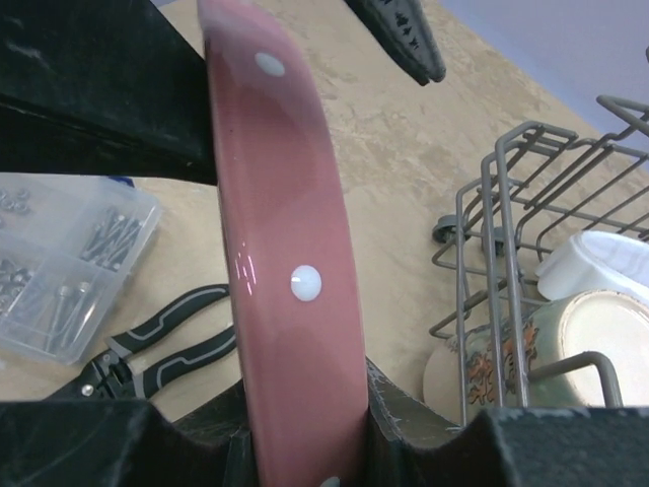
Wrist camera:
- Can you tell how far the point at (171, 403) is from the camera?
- 31.3 centimeters
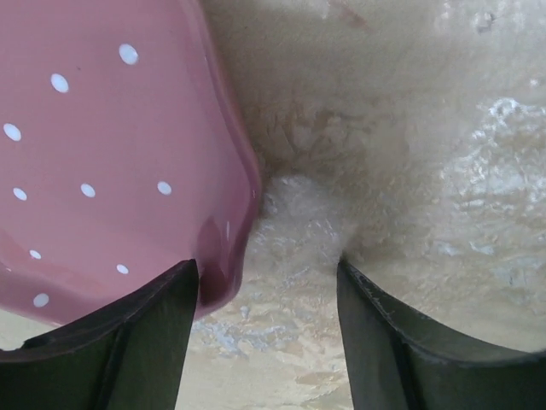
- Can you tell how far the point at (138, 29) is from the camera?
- 11.0 centimeters
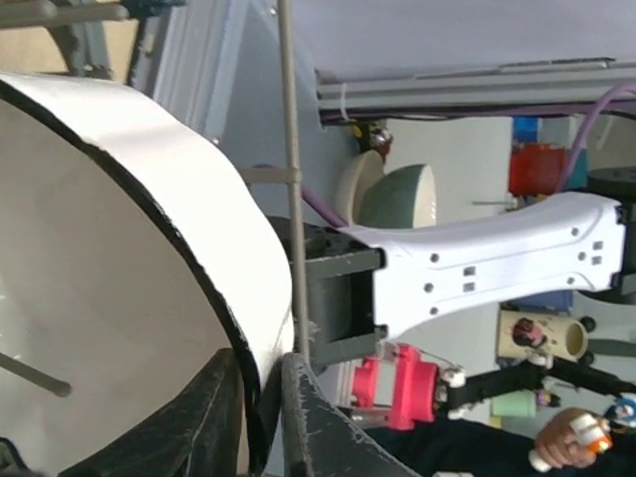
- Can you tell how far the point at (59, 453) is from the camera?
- 17.0 centimeters
